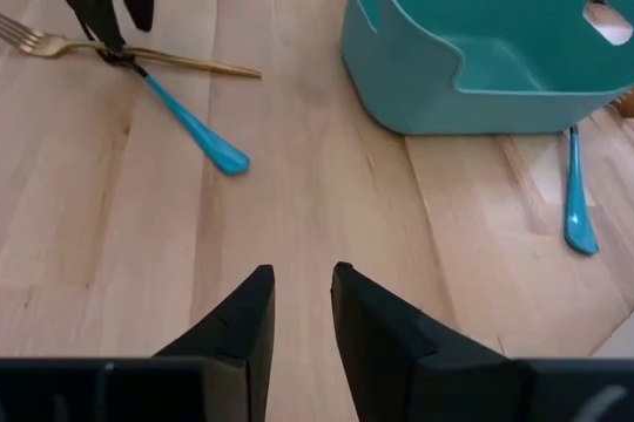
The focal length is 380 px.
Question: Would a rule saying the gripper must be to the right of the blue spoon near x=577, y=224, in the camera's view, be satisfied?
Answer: No

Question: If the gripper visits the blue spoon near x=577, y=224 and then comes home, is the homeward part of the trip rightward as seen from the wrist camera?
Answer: No

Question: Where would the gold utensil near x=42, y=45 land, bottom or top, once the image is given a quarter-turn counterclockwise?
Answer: Bottom

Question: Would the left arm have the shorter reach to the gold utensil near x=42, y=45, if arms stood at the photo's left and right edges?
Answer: Yes

